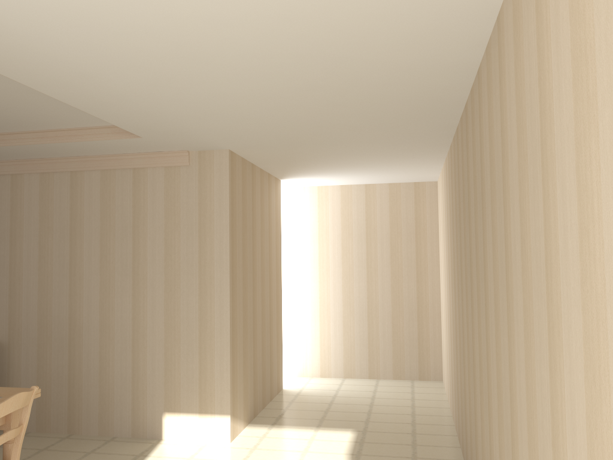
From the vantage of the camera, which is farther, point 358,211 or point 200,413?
point 358,211

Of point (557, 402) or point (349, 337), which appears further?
point (349, 337)

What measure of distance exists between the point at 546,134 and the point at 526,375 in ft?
2.64

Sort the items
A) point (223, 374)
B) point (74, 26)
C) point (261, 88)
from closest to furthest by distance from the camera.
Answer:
point (74, 26) → point (261, 88) → point (223, 374)

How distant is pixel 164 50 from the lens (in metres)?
2.42

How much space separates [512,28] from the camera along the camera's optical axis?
1.84 metres

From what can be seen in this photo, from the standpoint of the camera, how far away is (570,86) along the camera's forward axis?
47.6 inches

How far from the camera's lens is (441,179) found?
5.92m

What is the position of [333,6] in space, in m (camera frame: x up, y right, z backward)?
(0.85, 0.10, -2.03)

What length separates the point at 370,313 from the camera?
22.3 feet

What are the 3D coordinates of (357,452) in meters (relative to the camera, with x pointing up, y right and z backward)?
(-1.77, 0.41, -4.22)

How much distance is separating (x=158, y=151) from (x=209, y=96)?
1.74 meters

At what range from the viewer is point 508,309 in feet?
6.69

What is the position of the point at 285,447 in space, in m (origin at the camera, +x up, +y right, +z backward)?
(-1.78, -0.17, -4.35)

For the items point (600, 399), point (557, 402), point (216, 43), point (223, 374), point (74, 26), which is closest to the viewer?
point (600, 399)

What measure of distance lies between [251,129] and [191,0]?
1.96 m

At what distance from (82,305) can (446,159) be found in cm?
363

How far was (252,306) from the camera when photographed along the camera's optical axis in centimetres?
519

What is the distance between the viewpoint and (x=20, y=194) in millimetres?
4976

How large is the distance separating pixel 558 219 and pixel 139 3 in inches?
64.3

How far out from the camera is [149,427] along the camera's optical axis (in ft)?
15.1

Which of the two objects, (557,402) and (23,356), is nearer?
(557,402)

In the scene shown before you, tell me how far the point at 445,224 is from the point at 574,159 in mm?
4308
